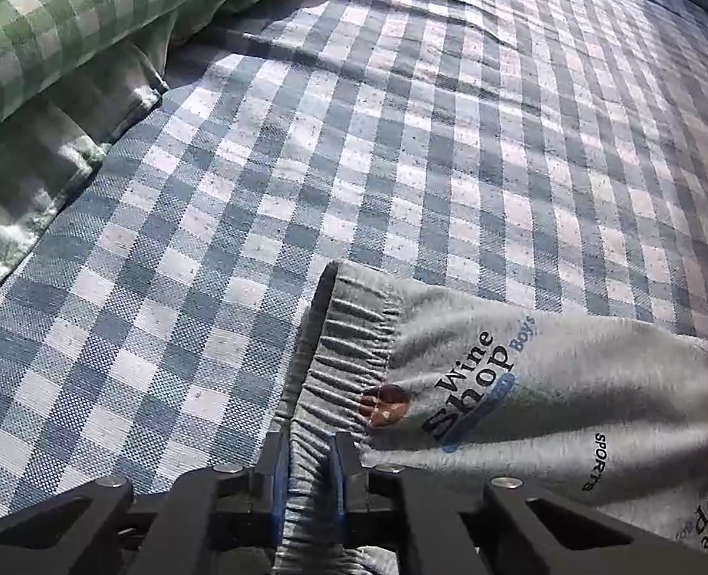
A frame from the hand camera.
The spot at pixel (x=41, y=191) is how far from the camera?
About 8.3 inches.
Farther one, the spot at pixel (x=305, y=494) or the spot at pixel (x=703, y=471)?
The spot at pixel (x=703, y=471).
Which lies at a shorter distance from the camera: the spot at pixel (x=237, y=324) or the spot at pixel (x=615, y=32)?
The spot at pixel (x=237, y=324).
